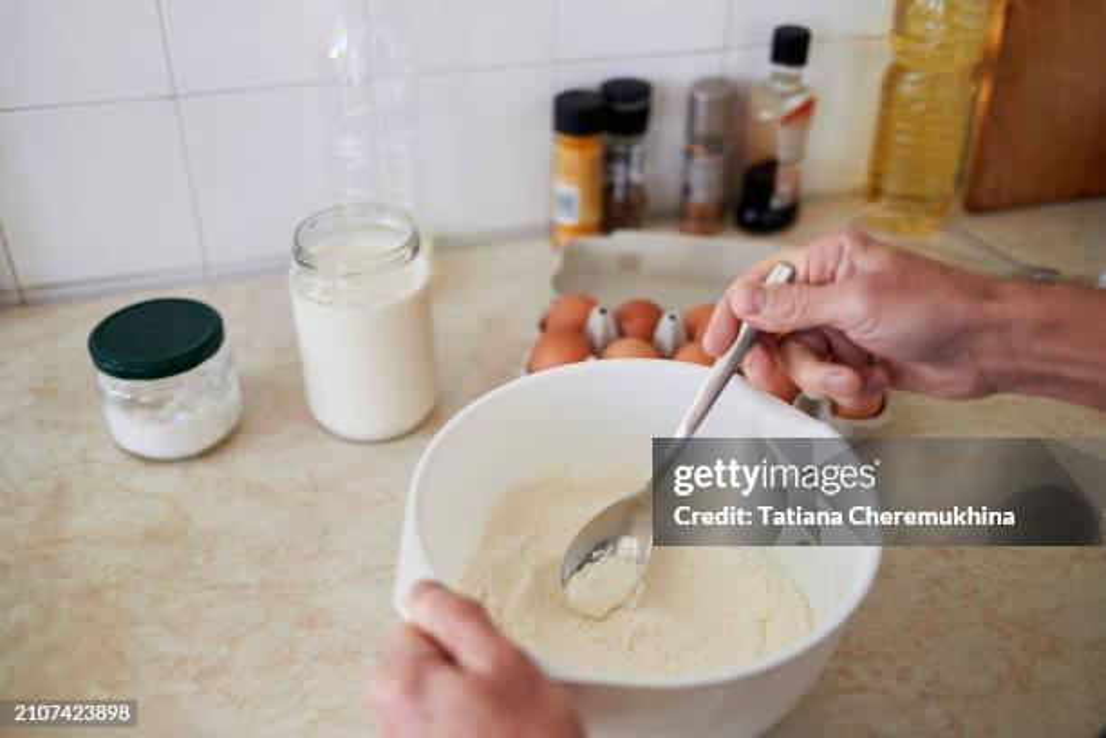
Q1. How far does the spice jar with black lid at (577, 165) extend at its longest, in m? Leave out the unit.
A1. 0.104

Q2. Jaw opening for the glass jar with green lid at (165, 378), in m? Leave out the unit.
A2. 0.083

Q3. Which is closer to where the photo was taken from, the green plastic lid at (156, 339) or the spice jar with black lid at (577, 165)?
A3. green plastic lid

